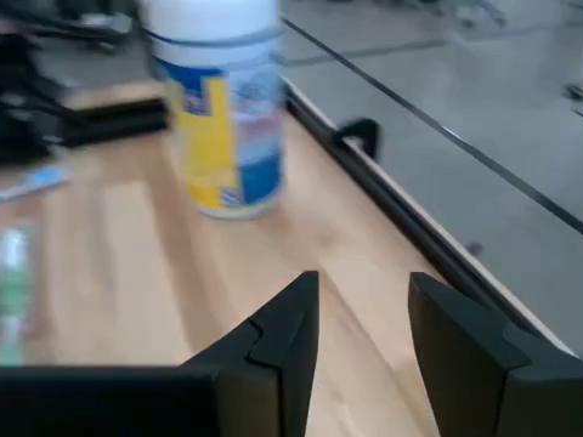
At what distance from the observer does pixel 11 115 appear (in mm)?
490

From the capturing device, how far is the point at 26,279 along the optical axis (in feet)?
1.192

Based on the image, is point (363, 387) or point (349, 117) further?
point (349, 117)

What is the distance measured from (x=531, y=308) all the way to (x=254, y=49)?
1396 millimetres

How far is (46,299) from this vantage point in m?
0.348

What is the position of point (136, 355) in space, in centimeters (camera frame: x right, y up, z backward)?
(-11.6, -10.3, -30.7)

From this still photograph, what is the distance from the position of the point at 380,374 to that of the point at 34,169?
456 millimetres

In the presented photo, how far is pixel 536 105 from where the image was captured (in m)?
2.502

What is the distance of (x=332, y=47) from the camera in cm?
327.9

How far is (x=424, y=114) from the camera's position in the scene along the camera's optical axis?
7.850 ft

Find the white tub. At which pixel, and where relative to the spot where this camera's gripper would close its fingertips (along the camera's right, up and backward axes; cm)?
(225, 105), offset (-7.4, 11.3, -22.5)

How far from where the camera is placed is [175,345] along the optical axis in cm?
31.2

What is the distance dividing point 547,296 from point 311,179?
1.295 m

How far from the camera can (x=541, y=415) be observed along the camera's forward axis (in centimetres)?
4.6

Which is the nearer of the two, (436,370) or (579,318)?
(436,370)

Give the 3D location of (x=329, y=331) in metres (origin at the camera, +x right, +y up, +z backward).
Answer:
(0.031, -0.092, -0.317)

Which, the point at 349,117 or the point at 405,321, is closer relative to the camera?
the point at 405,321

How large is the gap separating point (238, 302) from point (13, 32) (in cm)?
38.3
